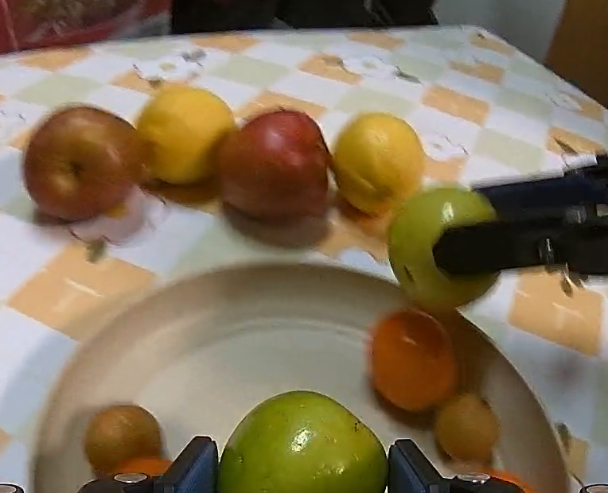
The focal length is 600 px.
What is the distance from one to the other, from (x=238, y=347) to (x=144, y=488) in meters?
0.15

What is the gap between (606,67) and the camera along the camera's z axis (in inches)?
33.79

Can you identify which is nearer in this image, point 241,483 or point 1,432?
point 241,483

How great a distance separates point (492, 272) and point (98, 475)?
149 millimetres

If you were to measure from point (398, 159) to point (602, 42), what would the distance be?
736 millimetres

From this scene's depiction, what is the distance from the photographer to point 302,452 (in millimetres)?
135

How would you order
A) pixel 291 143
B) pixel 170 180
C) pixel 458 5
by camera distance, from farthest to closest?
pixel 458 5 > pixel 170 180 > pixel 291 143

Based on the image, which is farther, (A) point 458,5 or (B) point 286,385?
(A) point 458,5

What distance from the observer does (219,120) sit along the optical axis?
328mm

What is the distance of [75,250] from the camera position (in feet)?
0.97

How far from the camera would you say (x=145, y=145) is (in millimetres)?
316

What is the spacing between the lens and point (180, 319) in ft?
0.81

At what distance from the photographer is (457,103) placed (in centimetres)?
49.8

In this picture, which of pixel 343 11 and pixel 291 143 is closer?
pixel 291 143

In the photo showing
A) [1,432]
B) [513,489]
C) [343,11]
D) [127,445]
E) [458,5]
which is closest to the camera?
[513,489]

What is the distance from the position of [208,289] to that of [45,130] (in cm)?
12.2

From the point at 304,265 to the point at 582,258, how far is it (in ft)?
0.44

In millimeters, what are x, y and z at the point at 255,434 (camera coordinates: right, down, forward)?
(-12, 46, 142)

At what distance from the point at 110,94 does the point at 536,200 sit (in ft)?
1.08

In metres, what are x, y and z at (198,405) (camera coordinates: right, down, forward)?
(-0.042, 0.062, 0.227)

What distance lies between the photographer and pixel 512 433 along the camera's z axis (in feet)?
0.73

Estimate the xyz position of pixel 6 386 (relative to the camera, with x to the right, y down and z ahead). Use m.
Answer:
(-0.127, 0.057, 0.226)

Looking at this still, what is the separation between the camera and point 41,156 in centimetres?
27.8
